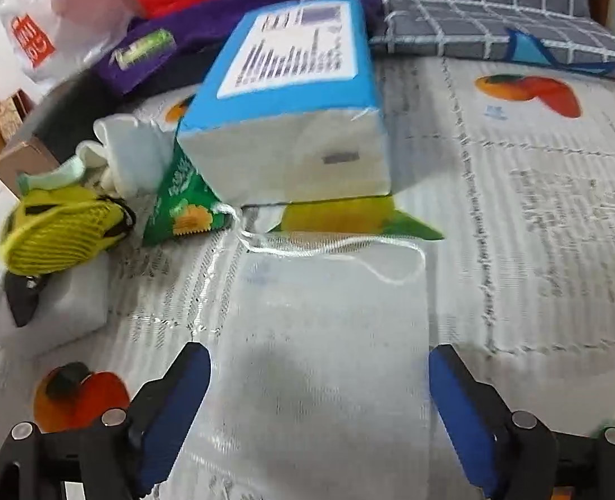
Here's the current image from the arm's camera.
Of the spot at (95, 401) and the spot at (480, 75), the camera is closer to the spot at (95, 401).
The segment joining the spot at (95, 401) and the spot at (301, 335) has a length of 110 millimetres.
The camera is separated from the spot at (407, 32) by 221 millimetres.
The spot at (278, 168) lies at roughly 154 millimetres from the camera.
